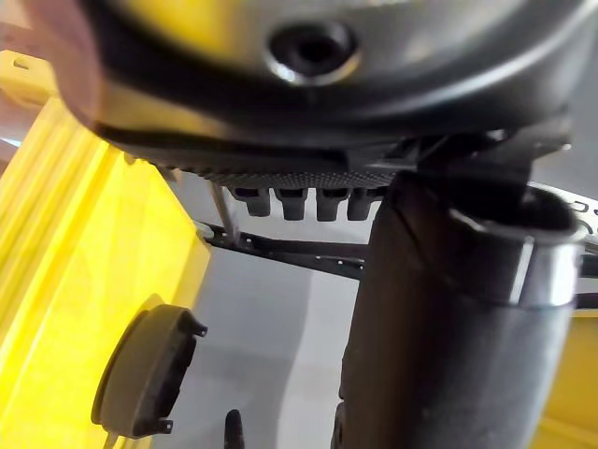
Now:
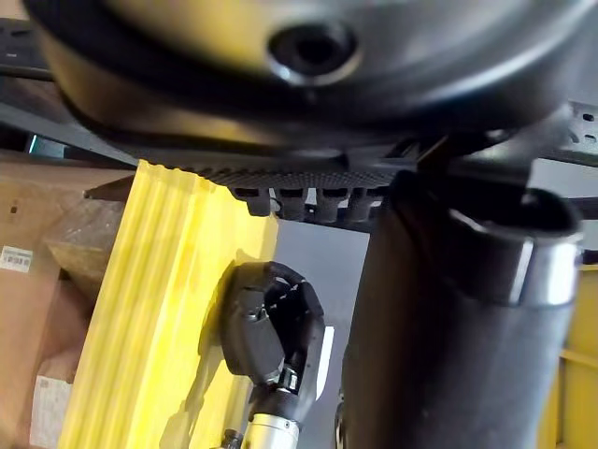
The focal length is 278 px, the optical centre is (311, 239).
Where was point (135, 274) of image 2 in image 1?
out of view
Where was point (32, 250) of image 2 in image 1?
out of view
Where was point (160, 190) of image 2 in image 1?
[12, 219]
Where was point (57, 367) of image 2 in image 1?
out of view
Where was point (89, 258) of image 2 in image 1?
out of view
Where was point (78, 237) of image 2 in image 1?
out of view
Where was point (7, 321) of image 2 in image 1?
out of view
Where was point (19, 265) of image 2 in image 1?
out of view
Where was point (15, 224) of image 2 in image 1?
out of view
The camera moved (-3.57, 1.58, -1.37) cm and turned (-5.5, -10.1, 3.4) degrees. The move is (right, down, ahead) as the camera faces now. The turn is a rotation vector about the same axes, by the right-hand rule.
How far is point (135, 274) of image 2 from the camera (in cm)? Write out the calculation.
Same point in image 1: out of view, so can't triangulate
Depth by eye ~ 19.4 cm
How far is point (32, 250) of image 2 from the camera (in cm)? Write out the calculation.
Same point in image 1: out of view, so can't triangulate
Depth by eye ~ 40.2 cm
